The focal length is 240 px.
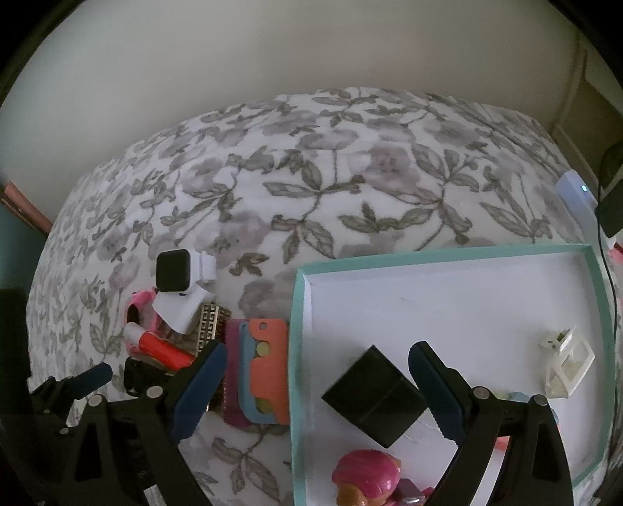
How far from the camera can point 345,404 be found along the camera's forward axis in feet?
0.371

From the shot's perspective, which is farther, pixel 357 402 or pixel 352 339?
pixel 352 339

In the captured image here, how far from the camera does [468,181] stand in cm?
19.0

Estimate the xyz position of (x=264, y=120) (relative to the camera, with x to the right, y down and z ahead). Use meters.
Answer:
(-0.071, -0.214, 0.279)

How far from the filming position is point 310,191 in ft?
0.685

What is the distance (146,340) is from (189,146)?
295mm

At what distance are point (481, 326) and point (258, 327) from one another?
6.11 inches

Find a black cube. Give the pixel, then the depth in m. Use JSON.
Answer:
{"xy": [376, 395], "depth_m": 0.113}

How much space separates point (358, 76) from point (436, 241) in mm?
332

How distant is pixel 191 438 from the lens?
14.1 cm

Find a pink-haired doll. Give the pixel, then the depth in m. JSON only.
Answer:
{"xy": [368, 477], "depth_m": 0.089}

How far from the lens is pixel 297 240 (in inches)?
7.58

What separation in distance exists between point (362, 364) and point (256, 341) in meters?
0.068

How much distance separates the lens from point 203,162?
266 mm

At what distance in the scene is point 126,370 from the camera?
0.147 meters

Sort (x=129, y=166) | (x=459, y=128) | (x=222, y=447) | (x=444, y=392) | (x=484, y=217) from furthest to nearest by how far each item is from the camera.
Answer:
(x=129, y=166) > (x=459, y=128) > (x=484, y=217) > (x=222, y=447) > (x=444, y=392)

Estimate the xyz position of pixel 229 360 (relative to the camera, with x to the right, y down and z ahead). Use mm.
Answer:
(-61, 61, 154)

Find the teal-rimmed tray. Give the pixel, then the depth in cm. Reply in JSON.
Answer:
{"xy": [300, 350], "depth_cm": 14.0}

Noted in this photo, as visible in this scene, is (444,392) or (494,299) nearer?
(444,392)

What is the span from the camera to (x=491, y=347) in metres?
0.132
